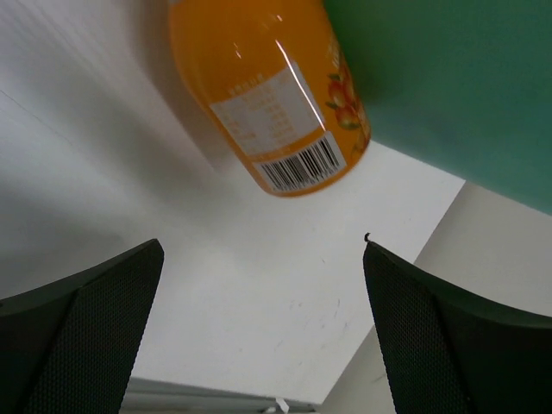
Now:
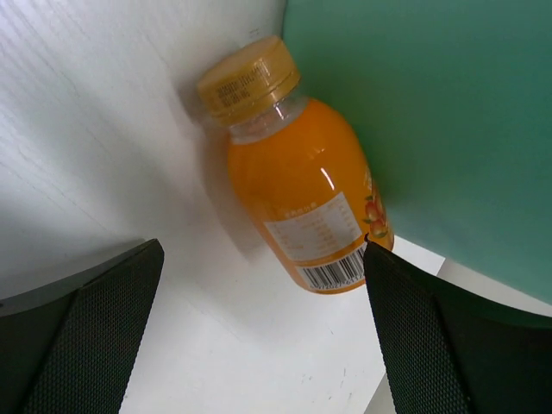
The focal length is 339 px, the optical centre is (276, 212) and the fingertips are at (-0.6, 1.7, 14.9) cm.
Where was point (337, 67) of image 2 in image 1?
out of view
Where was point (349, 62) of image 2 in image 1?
out of view
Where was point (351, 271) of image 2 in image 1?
[314, 167]
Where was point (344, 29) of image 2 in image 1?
out of view
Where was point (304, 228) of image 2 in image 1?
[253, 110]
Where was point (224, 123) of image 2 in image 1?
out of view
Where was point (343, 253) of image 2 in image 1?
[303, 143]
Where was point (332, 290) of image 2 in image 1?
[296, 191]
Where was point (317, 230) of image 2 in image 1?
[269, 112]
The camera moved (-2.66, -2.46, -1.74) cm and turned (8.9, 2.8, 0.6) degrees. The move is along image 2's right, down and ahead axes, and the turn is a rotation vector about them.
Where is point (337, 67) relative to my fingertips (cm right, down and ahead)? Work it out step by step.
Match in image 1: out of view, so can't triangulate
Depth: about 14.8 cm
Right of the camera = (x - centre x) * depth / focal length = (337 - 276) * 14.8 / 339 = 2.7 cm
Down from the camera = (y - centre y) * depth / focal length = (67 - 212) * 14.8 / 339 = -6.3 cm
Offset = (right, down, depth) - fingertips = (2.7, -6.3, 14.8) - (-0.6, 1.7, 14.9) = (3.3, -8.0, -0.1) cm
If I closed now, would that point be between the fingertips? no
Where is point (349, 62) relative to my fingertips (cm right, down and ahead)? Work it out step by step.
Match in image 1: out of view, so can't triangulate
Depth: about 14.3 cm
Right of the camera = (x - centre x) * depth / focal length = (349 - 276) * 14.3 / 339 = 3.1 cm
Down from the camera = (y - centre y) * depth / focal length = (62 - 212) * 14.3 / 339 = -6.3 cm
Offset = (right, down, depth) - fingertips = (3.1, -6.3, 14.3) - (-0.6, 1.7, 14.9) = (3.7, -8.0, -0.6) cm
If I closed now, would that point be between the fingertips? no
